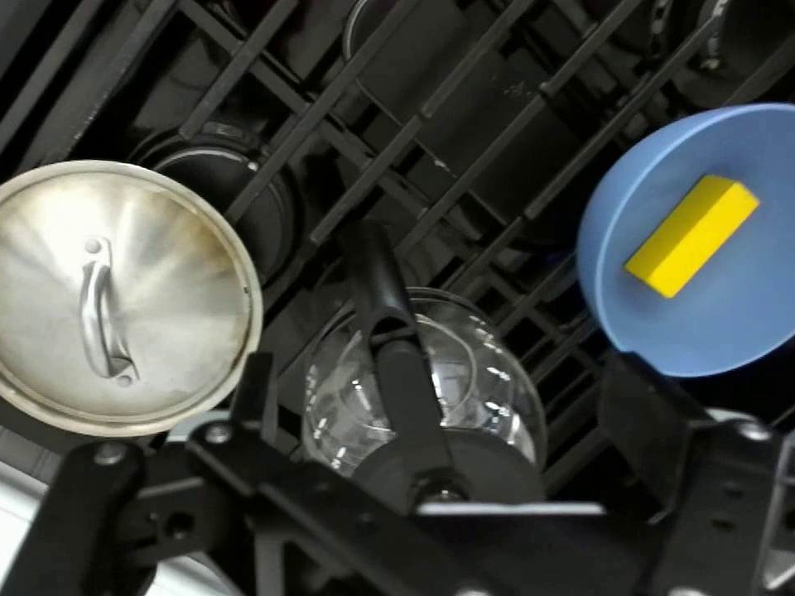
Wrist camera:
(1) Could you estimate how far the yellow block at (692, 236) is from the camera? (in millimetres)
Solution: I'd say 396 millimetres.
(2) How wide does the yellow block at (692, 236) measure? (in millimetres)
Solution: Approximately 38 millimetres.
